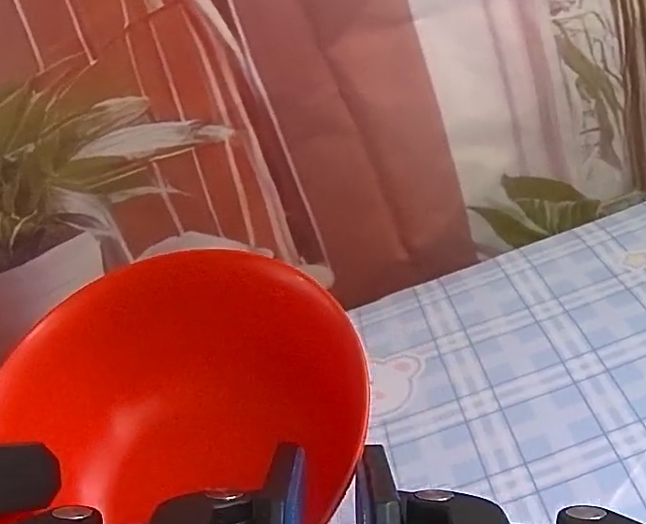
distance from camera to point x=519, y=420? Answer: 29.0 centimetres
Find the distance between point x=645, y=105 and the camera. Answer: 49.0 centimetres
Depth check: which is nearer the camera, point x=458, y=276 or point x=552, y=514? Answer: Point x=552, y=514
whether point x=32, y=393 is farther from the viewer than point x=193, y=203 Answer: No
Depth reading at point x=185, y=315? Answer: 19.3 centimetres
